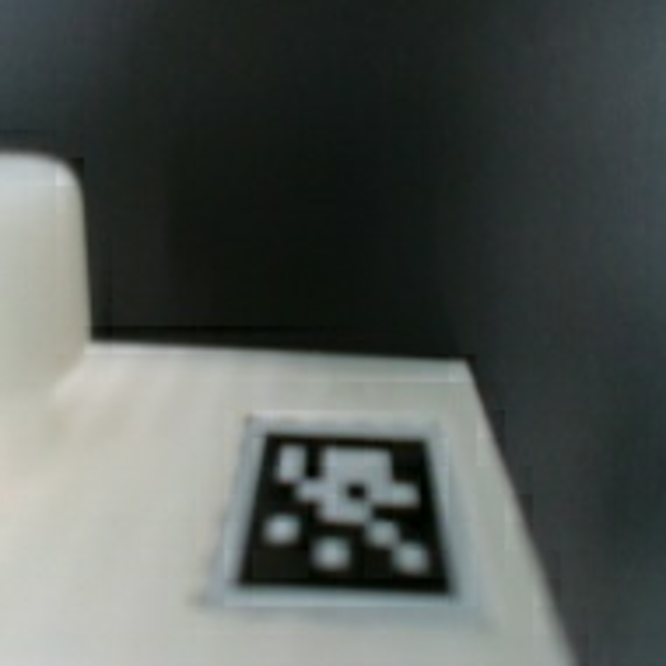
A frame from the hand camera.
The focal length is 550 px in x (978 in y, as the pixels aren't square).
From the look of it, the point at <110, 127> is 78 millimeters from the camera.
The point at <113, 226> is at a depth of 80 millimeters.
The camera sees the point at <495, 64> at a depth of 76 millimeters.
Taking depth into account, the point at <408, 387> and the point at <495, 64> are 28 millimeters apart.
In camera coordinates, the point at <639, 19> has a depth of 74 millimeters.
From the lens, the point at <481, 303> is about 81 millimeters away.
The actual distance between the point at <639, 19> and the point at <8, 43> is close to 85 millimeters.
